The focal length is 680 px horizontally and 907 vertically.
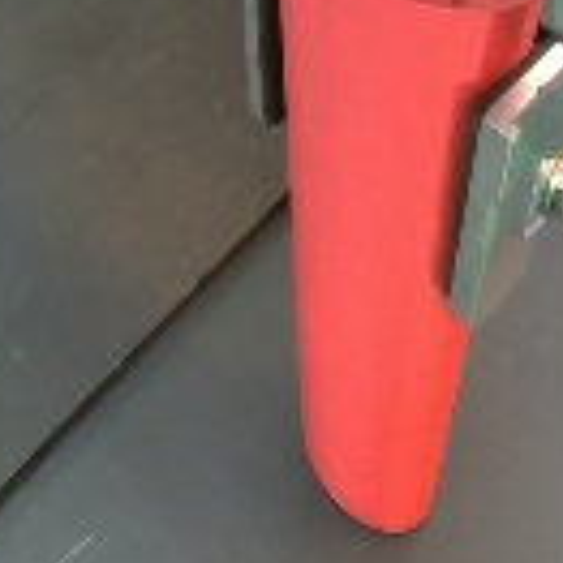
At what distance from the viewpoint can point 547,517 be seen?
0.719 feet

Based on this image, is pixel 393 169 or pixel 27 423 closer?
pixel 393 169

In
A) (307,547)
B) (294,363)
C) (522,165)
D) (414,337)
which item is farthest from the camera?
(294,363)

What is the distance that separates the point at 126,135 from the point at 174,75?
2.6cm

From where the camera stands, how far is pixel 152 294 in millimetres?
252

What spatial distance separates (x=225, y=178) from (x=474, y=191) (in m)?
0.159

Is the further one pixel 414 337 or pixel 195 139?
pixel 195 139

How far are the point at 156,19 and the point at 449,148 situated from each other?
15.8cm

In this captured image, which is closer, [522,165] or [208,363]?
[522,165]

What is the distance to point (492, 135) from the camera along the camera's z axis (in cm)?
11.1

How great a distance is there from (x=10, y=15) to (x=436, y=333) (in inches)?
6.33

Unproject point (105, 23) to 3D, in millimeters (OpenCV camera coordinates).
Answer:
(-61, -68, 244)

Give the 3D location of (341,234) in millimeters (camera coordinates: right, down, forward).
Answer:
(13, -8, 147)

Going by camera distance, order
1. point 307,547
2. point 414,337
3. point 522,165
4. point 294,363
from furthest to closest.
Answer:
point 294,363, point 307,547, point 414,337, point 522,165

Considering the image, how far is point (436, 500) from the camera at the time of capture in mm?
224

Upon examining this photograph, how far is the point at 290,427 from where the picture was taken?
24.0cm

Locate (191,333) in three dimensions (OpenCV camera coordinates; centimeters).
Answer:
(-3.4, 1.5, 26.1)

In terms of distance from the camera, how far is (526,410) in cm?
23.8

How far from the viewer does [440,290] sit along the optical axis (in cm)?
15.1

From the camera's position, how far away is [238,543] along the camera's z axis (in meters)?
0.221

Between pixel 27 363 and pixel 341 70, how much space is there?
0.496 ft

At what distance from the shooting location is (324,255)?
156mm

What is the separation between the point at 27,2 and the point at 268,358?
123 mm
